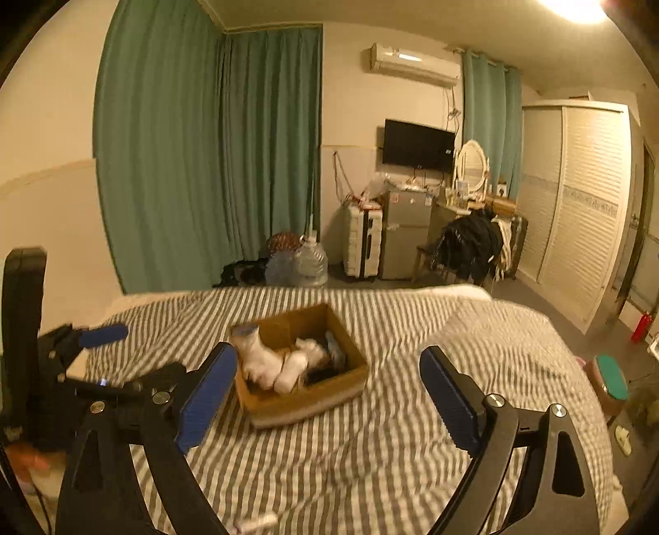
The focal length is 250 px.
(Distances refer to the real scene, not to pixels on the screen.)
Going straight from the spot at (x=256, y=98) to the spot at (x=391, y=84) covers 1.3 meters.
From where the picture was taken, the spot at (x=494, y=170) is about 2.1 meters away.
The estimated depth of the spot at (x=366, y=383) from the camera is 0.5 meters.
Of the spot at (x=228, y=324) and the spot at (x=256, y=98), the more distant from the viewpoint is the spot at (x=256, y=98).
